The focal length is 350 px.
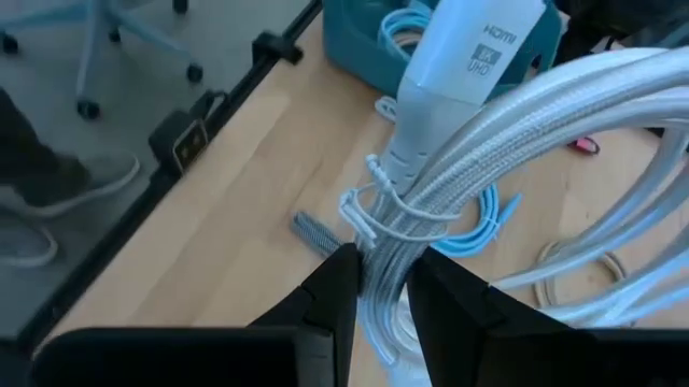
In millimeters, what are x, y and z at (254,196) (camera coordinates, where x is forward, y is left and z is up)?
(366, 96, 1)

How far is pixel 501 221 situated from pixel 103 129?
1.29 m

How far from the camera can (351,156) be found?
1.363 ft

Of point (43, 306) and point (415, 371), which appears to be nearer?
point (415, 371)

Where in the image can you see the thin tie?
[366, 209]

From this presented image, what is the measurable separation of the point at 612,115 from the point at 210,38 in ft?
5.55

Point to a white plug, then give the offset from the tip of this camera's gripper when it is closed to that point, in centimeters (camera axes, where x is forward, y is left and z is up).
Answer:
(467, 48), offset (-1.8, -2.2, 5.8)

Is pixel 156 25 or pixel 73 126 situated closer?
pixel 73 126

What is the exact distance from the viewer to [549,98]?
0.250ft

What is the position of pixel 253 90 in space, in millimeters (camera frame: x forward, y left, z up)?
(420, 112, 128)

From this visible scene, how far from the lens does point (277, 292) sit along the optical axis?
332mm

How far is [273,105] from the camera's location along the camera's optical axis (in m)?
0.42

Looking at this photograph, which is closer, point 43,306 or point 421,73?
point 421,73

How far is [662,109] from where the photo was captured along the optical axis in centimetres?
7.9

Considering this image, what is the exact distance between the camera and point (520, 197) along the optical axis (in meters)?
0.43

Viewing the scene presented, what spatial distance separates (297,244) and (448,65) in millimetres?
287

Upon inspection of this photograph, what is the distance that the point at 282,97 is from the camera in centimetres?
42.6

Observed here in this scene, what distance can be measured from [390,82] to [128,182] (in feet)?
3.37

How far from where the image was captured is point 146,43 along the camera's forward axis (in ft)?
4.46
